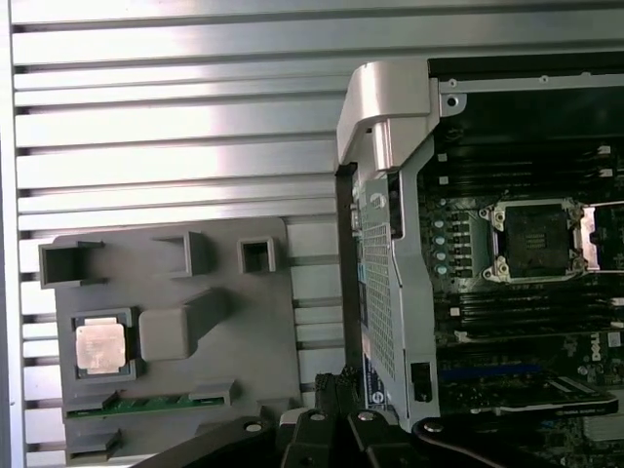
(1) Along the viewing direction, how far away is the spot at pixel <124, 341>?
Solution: 34.1 centimetres
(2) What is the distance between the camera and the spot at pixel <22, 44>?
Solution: 36.9 centimetres
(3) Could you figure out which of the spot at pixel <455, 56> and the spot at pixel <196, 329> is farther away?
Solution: the spot at pixel <455, 56>
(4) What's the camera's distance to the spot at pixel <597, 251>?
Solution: 34.5 centimetres
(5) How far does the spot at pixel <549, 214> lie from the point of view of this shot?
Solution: 35.0 centimetres
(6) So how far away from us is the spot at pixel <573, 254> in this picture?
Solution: 34.9 centimetres
